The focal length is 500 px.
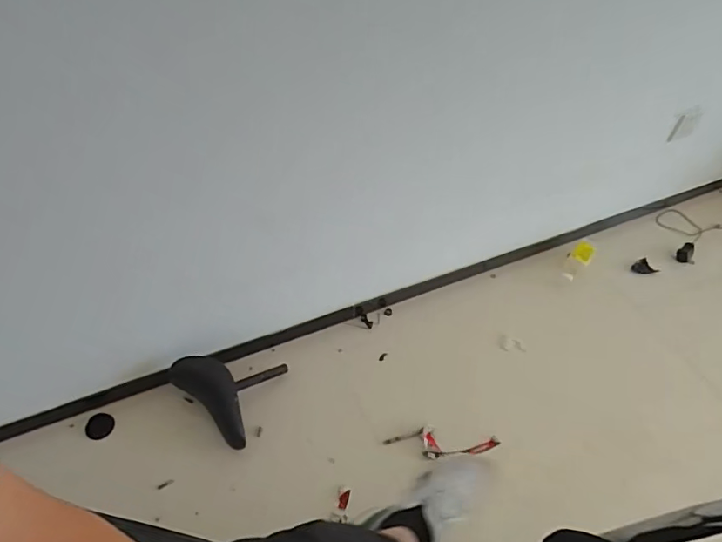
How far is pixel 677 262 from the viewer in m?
1.406

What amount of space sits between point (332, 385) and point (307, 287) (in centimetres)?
23.0

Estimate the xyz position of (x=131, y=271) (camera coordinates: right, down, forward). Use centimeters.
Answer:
(-50.8, 0.1, 110.3)

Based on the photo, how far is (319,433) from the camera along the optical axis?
106.2 cm

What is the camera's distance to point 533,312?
1.283 meters

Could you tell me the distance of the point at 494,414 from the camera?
44.54 inches

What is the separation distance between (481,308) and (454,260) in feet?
0.474

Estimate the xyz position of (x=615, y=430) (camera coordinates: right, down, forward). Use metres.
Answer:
(0.588, 0.368, 1.149)

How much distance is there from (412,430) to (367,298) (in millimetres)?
325

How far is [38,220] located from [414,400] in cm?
90.8

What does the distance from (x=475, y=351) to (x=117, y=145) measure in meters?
0.928

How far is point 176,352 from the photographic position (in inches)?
44.13

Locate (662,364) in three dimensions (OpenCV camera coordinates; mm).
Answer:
(736, 229, 1213)

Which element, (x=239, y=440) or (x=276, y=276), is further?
(x=276, y=276)

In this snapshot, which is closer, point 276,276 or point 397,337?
point 276,276

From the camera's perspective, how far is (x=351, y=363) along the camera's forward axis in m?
1.178

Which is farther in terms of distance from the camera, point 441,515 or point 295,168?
point 295,168

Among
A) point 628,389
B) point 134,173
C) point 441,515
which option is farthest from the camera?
point 628,389

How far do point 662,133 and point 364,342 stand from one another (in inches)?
35.80

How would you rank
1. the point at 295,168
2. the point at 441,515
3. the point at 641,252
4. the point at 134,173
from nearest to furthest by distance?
1. the point at 441,515
2. the point at 295,168
3. the point at 134,173
4. the point at 641,252

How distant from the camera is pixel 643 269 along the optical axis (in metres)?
1.397

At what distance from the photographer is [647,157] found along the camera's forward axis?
130.5cm

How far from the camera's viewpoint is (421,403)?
43.81 inches
